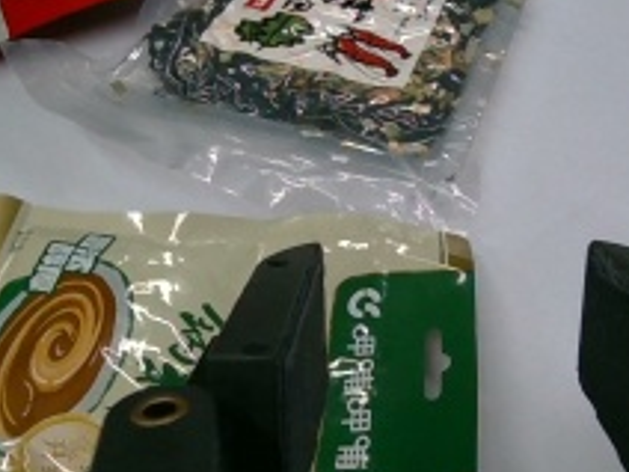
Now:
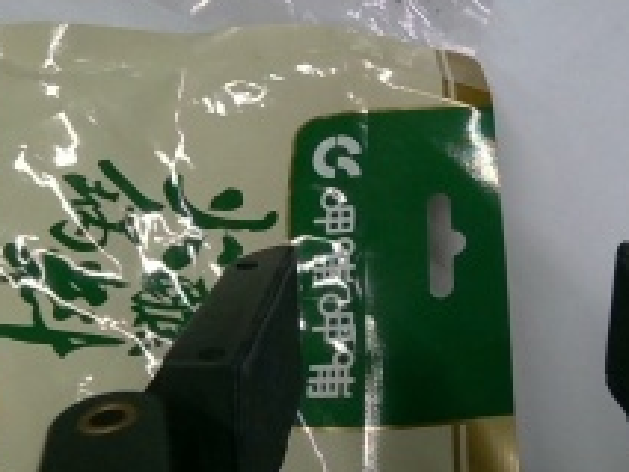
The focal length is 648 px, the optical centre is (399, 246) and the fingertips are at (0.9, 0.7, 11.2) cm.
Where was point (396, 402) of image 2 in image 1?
[396, 470]
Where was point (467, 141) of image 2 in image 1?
[455, 293]
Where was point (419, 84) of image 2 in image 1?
[425, 255]
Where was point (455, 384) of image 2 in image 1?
[437, 457]
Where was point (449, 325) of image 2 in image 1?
[436, 418]
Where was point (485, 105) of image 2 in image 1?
[469, 269]
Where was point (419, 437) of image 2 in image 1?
out of view
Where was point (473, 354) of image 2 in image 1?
[451, 437]
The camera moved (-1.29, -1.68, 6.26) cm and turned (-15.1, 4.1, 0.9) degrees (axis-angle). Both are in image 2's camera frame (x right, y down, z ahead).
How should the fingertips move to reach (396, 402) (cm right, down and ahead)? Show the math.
In image 1: (396, 470)
Lens distortion: small
Corrected for the turn = (396, 470) rotated by (15.1, -4.1, -0.9) degrees = (353, 292)
Parallax in y = 292 − 402 = -110 px
Pixels from centre = 292 − 246 = 46 px
Depth = (focal length × move down − pixels from centre × move ahead) / parallax = (648 × (-1.68) − 46 × 6.26) / (-110) = (-1088.64 − 287.96) / (-110) = -1376.6 / (-110) = 12.5 cm
Right of the camera = (x − centre x) × depth / focal length = (396 − 399) × 12.5 / 648 = -0.1 cm
Down from the camera = (y − centre y) × depth / focal length = (402 − 246) × 12.5 / 648 = 3.0 cm
From the fingertips = (right, down, depth) − fingertips = (-0.1, 3.0, 12.5) − (0.9, 0.7, 11.2) = (-1.0, 2.3, 1.3) cm
Is that point where the fingertips would close? no
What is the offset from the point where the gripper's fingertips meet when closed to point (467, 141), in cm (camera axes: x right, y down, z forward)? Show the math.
In image 1: (455, 293)
Lens distortion: small
Corrected for the turn = (455, 293) rotated by (15.1, -4.1, -0.9) degrees = (408, 120)
Parallax in x = 408 − 467 = -59 px
Pixels from centre = 408 − 399 = 9 px
Depth = (focal length × move right − pixels from centre × move ahead) / parallax = (648 × (-1.29) − 9 × 6.26) / (-59) = (-835.92 − 56.34) / (-59) = -892.26 / (-59) = 15.1 cm
Right of the camera = (x − centre x) × depth / focal length = (467 − 399) × 15.1 / 648 = 1.6 cm
Down from the camera = (y − centre y) × depth / focal length = (141 − 246) × 15.1 / 648 = -2.4 cm
From the fingertips = (right, down, depth) − fingertips = (1.6, -2.4, 15.1) − (0.9, 0.7, 11.2) = (0.7, -3.1, 3.9) cm
Is that point where the fingertips would close? no
